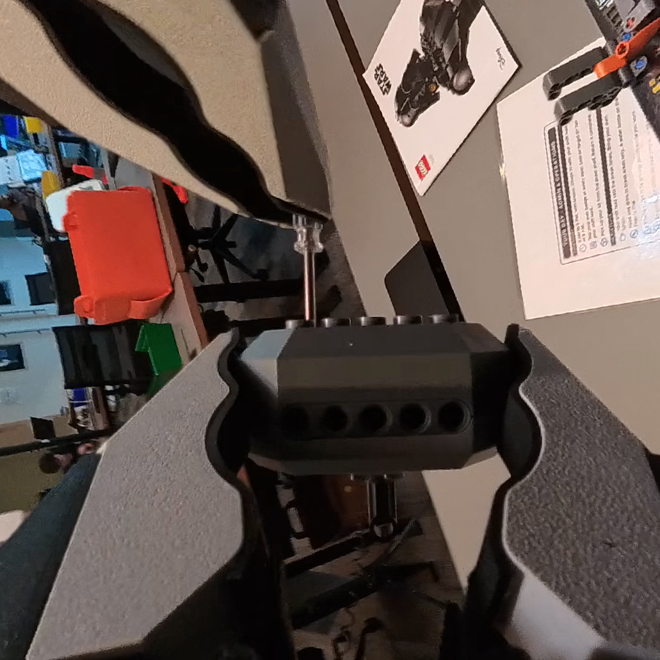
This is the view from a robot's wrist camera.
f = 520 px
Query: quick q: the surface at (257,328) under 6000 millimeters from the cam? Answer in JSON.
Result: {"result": true}
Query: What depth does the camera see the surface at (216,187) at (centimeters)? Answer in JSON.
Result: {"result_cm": 14.4}
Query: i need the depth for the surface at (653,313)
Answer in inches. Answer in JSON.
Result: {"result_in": 16.0}
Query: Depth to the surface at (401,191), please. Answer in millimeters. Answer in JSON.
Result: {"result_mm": 674}
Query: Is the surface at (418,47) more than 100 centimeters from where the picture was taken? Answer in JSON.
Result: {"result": false}
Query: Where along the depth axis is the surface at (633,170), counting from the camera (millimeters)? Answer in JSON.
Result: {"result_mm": 413}
